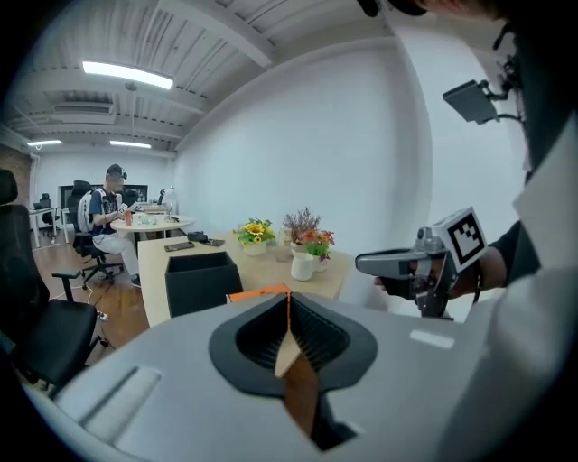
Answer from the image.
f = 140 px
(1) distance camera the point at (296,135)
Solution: ~109 centimetres
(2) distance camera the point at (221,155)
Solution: ~175 centimetres
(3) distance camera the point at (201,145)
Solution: ~212 centimetres
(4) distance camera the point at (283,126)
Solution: ~115 centimetres
